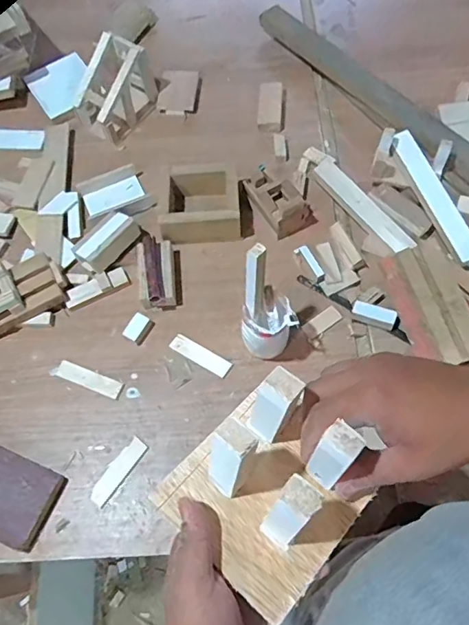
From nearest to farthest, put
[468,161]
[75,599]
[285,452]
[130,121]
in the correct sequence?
[285,452]
[468,161]
[130,121]
[75,599]

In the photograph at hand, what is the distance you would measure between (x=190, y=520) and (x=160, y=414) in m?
0.338

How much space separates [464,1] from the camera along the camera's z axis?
968 millimetres

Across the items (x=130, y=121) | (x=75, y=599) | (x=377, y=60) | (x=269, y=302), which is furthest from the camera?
(x=75, y=599)

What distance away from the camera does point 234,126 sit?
852 mm

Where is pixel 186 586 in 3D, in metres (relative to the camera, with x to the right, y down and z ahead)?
(-0.030, 0.167, 0.287)

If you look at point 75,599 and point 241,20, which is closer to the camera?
point 241,20

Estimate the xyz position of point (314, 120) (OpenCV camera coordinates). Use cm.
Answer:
(14.0, -33.4, 86.2)

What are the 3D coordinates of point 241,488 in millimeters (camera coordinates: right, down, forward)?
(5, 125, 336)

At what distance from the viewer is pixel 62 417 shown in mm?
639

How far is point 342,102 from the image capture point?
2.821ft

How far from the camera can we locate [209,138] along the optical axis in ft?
2.769

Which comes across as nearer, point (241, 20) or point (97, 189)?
point (97, 189)

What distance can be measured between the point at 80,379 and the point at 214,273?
243 mm

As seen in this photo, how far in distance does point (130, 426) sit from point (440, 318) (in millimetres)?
431

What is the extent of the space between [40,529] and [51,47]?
899mm

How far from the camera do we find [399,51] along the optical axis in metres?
0.953

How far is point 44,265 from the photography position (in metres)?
0.713

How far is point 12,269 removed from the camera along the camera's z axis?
2.391 ft

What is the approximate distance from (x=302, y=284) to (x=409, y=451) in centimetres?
42.9

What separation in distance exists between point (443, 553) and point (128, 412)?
43.9 centimetres

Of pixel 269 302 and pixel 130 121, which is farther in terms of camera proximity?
pixel 130 121

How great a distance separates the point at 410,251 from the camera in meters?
0.675
